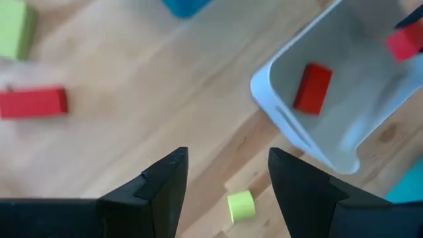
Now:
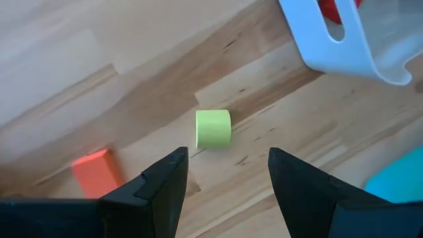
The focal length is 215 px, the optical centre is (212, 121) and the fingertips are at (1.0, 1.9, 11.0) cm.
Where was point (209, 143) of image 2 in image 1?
[241, 218]
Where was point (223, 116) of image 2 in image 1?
[246, 195]
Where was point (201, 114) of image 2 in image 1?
[231, 198]
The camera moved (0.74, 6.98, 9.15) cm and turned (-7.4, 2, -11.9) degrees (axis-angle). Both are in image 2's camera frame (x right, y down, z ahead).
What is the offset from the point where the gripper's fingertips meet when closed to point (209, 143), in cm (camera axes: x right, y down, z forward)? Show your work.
Same point in image 1: (241, 218)
Lens distortion: small
With the camera's turn undone = (241, 218) rotated by (7.4, -2, 11.9) degrees = (215, 189)
Parallax in y = 189 − 143 = 46 px
Pixels from centre = 189 − 121 = 68 px
Depth = (focal length × move down − pixels from centre × move ahead) / parallax = (215 × 6.98 − 68 × 9.15) / 46 = (1500.7 − 622.2) / 46 = 878.5 / 46 = 19.1 cm
Right of the camera = (x − centre x) × depth / focal length = (209 − 212) × 19.1 / 215 = -0.3 cm
Down from the camera = (y − centre y) × depth / focal length = (143 − 121) × 19.1 / 215 = 2.0 cm
From the fingertips = (right, down, depth) − fingertips = (-0.3, 2.0, 19.1) − (1.0, 1.9, 11.0) = (-1.3, 0.1, 8.1) cm
Between the fingers? no
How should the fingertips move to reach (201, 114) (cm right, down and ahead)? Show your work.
Same point in image 1: (231, 198)
Lens distortion: small
With the camera's turn undone = (231, 198) rotated by (7.4, -2, 11.9) degrees = (210, 169)
Parallax in y = 169 − 114 = 55 px
Pixels from centre = 169 − 121 = 48 px
Depth = (focal length × move down − pixels from centre × move ahead) / parallax = (215 × 6.98 − 48 × 9.15) / 55 = (1500.7 − 439.2) / 55 = 1061.5 / 55 = 19.3 cm
Right of the camera = (x − centre x) × depth / focal length = (201 − 212) × 19.3 / 215 = -1.0 cm
Down from the camera = (y − centre y) × depth / focal length = (114 − 121) × 19.3 / 215 = -0.6 cm
From the fingertips = (right, down, depth) − fingertips = (-1.0, -0.6, 19.3) − (1.0, 1.9, 11.0) = (-2.0, -2.5, 8.3) cm
Between the fingers? no
